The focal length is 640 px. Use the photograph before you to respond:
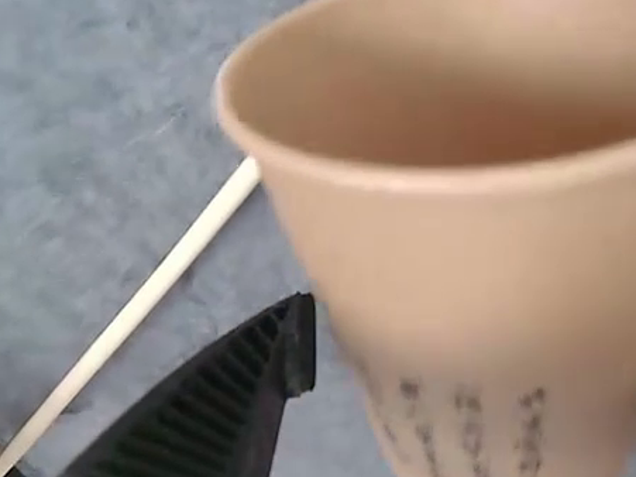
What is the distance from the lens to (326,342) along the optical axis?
0.176 meters

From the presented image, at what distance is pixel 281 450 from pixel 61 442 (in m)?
0.067

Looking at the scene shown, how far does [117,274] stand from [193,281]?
0.019 m

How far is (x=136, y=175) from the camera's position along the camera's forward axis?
0.154 meters

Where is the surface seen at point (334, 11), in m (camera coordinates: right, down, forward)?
(0.003, -0.041, 0.115)

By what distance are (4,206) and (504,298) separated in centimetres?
12.9

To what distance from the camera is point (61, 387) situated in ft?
0.622

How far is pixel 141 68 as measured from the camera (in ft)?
0.460

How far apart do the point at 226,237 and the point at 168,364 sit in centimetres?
4.6

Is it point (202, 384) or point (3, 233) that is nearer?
point (202, 384)

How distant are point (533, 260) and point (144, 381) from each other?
140mm

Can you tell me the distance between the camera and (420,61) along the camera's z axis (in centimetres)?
12.1

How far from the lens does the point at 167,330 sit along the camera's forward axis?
6.98 inches

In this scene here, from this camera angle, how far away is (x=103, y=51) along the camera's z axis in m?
0.139

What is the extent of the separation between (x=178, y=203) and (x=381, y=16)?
0.225 feet

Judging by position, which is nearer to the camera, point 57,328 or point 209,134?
point 209,134

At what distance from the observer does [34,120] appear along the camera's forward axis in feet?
0.486

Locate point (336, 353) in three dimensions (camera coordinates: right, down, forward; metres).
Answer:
(0.005, 0.031, 0.177)

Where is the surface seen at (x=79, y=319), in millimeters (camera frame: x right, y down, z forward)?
(-64, 22, 176)

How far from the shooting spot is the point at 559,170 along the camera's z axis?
67 mm

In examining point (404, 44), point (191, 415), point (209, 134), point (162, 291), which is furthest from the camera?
point (162, 291)

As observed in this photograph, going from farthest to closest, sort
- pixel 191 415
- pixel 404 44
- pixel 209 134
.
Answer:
pixel 209 134 > pixel 404 44 > pixel 191 415

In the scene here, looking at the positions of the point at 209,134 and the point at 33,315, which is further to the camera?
the point at 33,315
